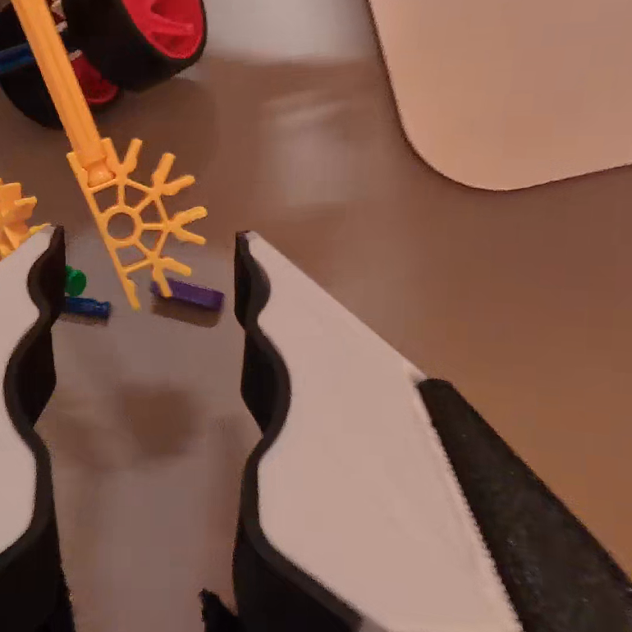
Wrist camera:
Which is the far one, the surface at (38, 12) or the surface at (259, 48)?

surface at (259, 48)

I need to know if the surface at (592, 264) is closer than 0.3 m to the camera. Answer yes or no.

Yes.

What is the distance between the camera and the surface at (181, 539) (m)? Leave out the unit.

0.21

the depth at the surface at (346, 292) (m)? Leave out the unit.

0.22

